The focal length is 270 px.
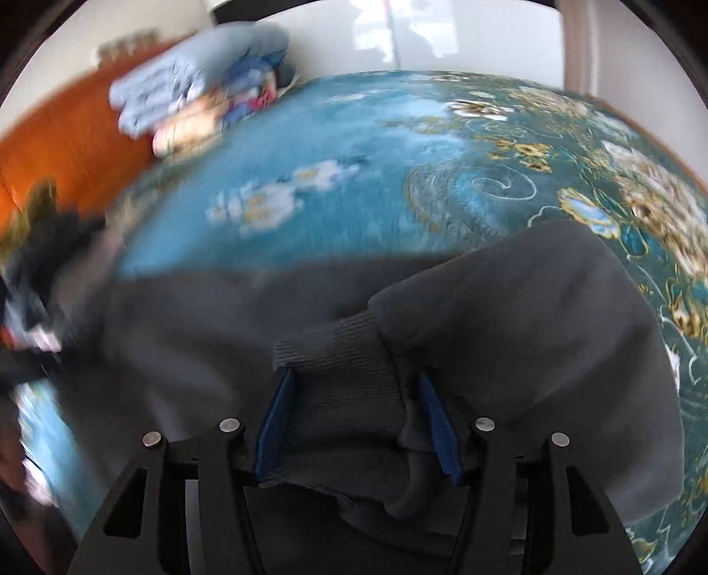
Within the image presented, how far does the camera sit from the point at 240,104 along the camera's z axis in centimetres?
73.7

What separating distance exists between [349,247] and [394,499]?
181 mm

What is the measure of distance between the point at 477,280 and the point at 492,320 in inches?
0.88

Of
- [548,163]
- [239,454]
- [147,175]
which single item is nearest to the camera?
[239,454]

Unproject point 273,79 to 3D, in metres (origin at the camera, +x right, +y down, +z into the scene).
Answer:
(-0.337, -0.959, 0.829)

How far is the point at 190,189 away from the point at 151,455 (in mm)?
531

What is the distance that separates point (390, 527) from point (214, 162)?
2.189 feet

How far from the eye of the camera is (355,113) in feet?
1.577

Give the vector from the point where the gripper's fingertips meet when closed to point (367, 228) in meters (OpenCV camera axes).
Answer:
(0.012, -0.101, 0.098)

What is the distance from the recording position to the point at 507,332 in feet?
0.399

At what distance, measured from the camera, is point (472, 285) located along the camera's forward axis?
12.8cm

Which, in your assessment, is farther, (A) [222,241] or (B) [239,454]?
(A) [222,241]

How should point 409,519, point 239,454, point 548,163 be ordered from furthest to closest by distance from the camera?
point 548,163
point 409,519
point 239,454

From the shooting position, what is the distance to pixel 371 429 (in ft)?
0.347

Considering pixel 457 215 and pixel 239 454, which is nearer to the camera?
pixel 239 454

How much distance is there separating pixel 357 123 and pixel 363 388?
494 millimetres

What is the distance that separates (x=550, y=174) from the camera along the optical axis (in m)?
0.233

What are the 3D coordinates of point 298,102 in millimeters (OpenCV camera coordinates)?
(-179, -678, 719)

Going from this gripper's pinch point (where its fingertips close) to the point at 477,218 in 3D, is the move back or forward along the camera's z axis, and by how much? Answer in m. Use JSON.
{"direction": "forward", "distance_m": 0.078}

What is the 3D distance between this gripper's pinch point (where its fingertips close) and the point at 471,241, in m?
0.140

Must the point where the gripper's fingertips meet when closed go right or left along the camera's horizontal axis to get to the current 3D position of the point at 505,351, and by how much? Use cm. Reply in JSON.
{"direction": "right", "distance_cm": 7.5}

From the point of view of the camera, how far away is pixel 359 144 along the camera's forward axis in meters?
0.357

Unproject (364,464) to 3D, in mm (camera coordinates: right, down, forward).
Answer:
(5, 68, 99)

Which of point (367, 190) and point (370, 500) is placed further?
point (367, 190)

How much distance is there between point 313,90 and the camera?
83.4cm

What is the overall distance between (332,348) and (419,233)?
13.6cm

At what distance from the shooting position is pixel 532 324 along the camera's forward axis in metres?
0.120
